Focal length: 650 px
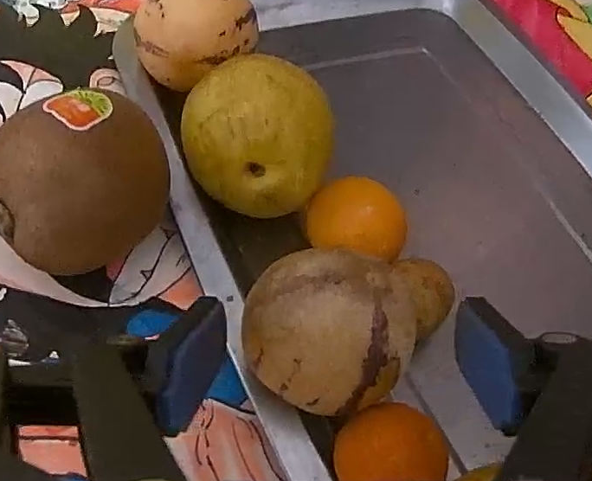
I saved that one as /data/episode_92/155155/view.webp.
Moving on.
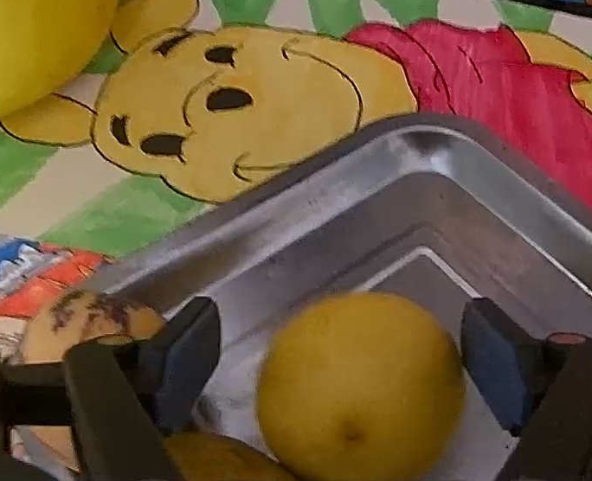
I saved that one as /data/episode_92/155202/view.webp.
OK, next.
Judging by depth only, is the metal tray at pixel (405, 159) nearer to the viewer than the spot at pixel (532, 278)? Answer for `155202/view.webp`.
no
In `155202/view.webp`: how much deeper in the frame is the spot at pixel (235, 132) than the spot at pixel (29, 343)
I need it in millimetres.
135 millimetres
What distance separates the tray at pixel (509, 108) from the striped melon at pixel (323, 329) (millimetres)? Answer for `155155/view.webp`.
191 millimetres
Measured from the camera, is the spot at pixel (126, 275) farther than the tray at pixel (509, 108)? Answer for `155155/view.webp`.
no
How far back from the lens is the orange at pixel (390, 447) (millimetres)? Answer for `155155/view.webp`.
163 millimetres
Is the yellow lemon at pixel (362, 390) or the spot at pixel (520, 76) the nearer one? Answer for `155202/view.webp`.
the yellow lemon at pixel (362, 390)
